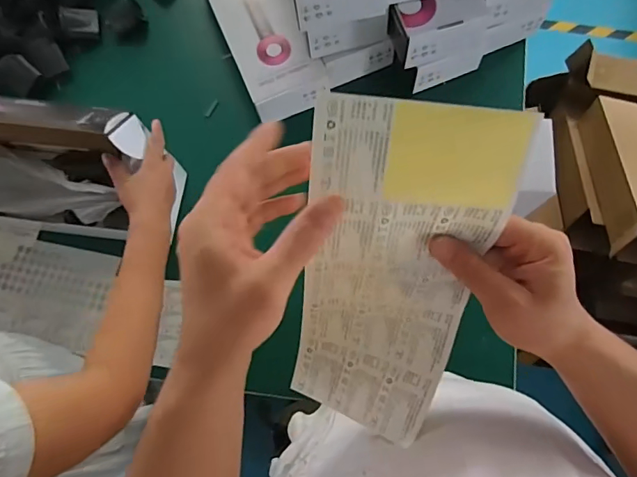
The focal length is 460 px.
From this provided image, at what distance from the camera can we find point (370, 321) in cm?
39.0

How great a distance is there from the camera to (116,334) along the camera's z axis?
19.38 inches

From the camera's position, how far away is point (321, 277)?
34.8cm

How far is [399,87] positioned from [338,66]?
13.2cm

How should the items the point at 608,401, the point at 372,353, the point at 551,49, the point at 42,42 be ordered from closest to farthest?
the point at 608,401 < the point at 372,353 < the point at 42,42 < the point at 551,49

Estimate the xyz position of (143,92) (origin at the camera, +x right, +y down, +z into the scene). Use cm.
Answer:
(-34.0, -28.4, 91.0)

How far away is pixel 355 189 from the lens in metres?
0.278

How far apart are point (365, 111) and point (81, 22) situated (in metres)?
0.895

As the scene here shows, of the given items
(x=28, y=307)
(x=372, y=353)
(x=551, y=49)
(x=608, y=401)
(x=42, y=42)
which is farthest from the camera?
(x=551, y=49)

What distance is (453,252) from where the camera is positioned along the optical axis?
30.5 cm

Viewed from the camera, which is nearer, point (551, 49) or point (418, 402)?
point (418, 402)

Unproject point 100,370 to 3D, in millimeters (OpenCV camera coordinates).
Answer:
(-215, 131, 464)

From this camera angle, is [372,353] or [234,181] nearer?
[234,181]

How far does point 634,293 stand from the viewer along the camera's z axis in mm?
1037

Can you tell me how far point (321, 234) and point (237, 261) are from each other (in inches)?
2.00

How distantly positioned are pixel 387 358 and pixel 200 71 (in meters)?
0.737

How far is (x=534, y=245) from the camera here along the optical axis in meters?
0.291

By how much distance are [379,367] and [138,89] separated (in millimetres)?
766

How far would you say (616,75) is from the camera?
3.513 feet

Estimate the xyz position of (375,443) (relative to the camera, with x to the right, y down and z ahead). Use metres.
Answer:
(0.047, 0.167, 0.371)

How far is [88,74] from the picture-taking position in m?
0.918

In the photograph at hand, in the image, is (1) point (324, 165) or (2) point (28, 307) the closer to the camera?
(1) point (324, 165)

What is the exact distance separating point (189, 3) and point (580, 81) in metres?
0.957
